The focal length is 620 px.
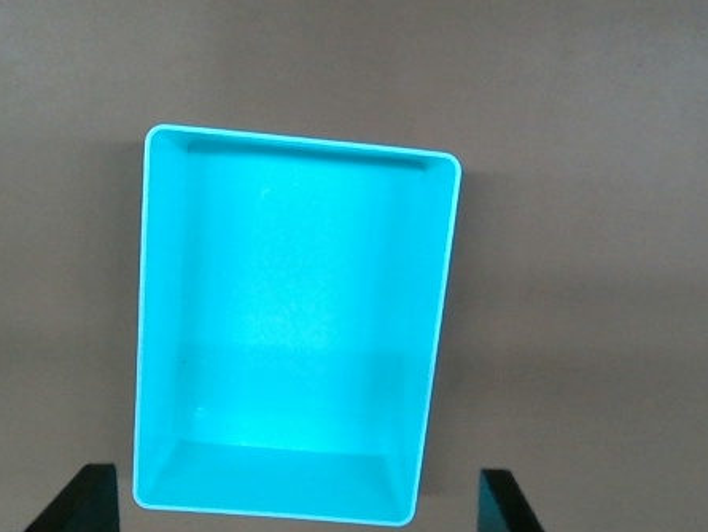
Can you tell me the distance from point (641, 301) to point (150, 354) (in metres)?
0.460

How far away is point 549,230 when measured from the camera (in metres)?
0.584

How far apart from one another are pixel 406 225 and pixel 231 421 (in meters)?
0.257

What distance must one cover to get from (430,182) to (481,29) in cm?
14.5

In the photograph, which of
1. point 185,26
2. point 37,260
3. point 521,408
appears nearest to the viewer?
point 185,26

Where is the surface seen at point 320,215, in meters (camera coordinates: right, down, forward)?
(-0.031, -0.046, 0.570)

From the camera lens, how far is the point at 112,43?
533 mm

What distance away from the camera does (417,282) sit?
21.82 inches

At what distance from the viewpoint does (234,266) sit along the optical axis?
575 millimetres

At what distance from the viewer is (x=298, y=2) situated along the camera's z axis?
1.749 feet

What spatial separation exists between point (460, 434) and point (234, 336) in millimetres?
245

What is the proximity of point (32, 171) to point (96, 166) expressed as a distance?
0.192 ft

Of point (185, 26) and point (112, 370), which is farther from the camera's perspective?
point (112, 370)

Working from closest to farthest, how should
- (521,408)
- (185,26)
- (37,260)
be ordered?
1. (185,26)
2. (37,260)
3. (521,408)

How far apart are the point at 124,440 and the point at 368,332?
0.266 metres

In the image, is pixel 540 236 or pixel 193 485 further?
pixel 540 236

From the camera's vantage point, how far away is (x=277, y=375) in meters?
0.598

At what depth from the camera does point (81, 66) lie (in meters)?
0.535

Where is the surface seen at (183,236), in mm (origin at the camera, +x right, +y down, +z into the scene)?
(-156, -27, 561)

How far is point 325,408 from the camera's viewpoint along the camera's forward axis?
606 millimetres

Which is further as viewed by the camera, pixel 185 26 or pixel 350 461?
pixel 350 461

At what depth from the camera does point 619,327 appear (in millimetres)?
607

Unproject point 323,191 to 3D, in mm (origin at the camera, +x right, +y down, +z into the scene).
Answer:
(-28, -68, 566)
